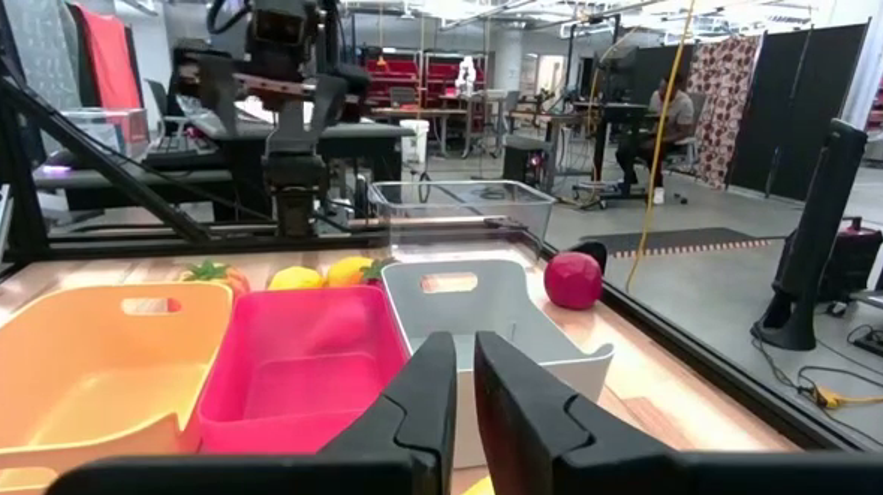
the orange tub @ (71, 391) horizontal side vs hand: left
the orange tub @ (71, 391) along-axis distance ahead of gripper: 22.4 cm
